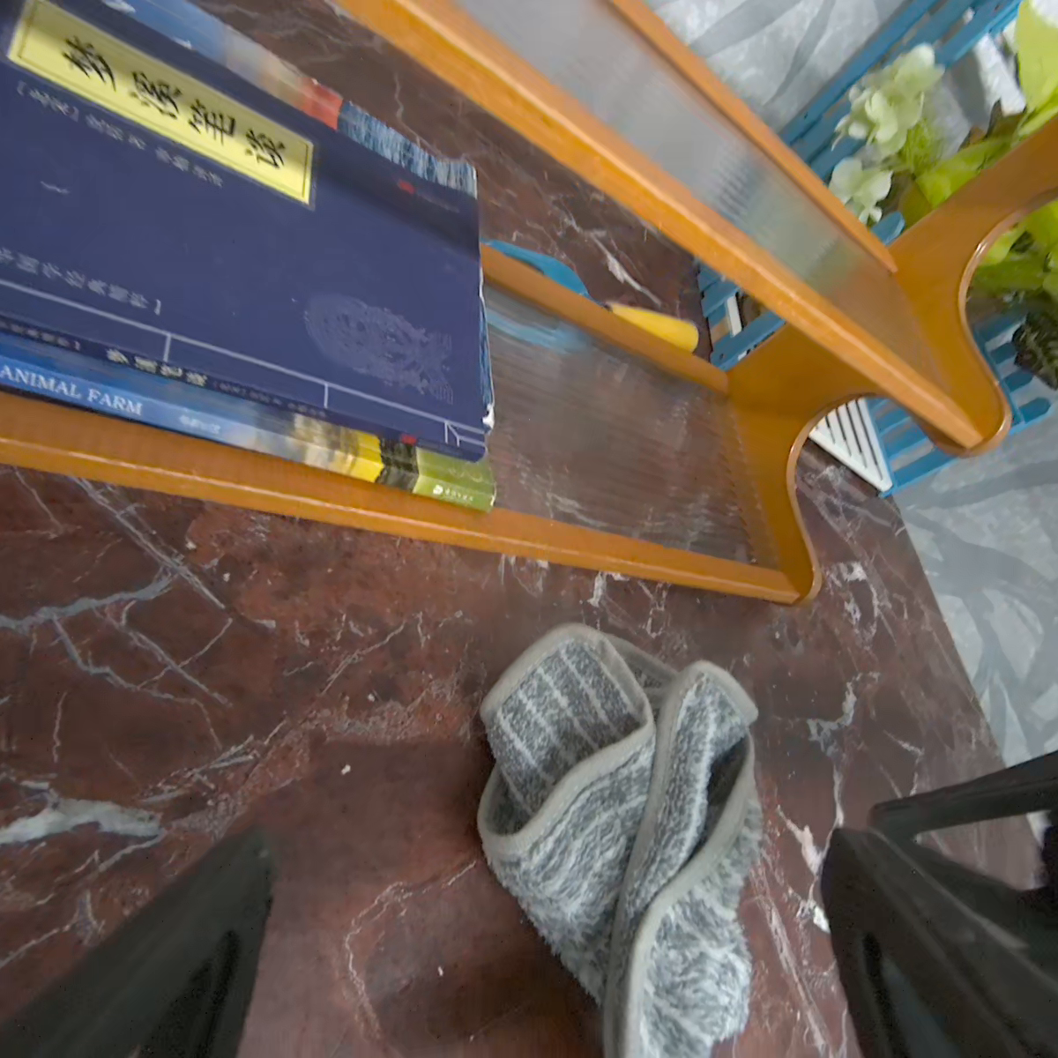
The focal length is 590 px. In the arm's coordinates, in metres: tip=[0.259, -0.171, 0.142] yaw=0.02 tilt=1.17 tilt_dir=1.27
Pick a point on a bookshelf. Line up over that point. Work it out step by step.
Bookshelf: at (665, 501)
Where the gripper would land: (283, 906)
Error right in the picture ≈ 0.194 m
Error up in the picture ≈ 0.225 m
Picture right, in the arm's axes = (cos(yaw), sin(yaw)) = (cos(0.02), sin(0.02)) = (1.000, 0.020)
Picture up, in the arm's axes = (-sin(yaw), cos(yaw)) = (-0.020, 1.000)
Move = error right × picture right + error up × picture up = 0.194 × (1.000, 0.020) + 0.225 × (-0.020, 1.000) = (0.190, 0.229) m
Target = tip + move = (0.259, -0.171) + (0.190, 0.229) = (0.449, 0.058) m
Distance to move = √(0.190² + 0.229²) = 0.298 m
Lined up already (within 0.02 m)? 0.298 ≥ 0.02, so no
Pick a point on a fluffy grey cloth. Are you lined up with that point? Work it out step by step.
Fluffy grey cloth: at (617, 802)
Where the gripper would land: (283, 906)
Error right in the picture ≈ 0.096 m
Error up in the picture ≈ 0.031 m
Picture right, in the arm's axes = (cos(yaw), sin(yaw)) = (cos(0.02), sin(0.02)) = (1.000, 0.020)
Picture up, in the arm's axes = (-sin(yaw), cos(yaw)) = (-0.020, 1.000)
Move = error right × picture right + error up × picture up = 0.096 × (1.000, 0.020) + 0.031 × (-0.020, 1.000) = (0.095, 0.033) m
Target = tip + move = (0.259, -0.171) + (0.095, 0.033) = (0.354, -0.138) m
Distance to move = √(0.095² + 0.033²) = 0.101 m
Lined up (within 0.02 m)? 0.101 ≥ 0.02, so no
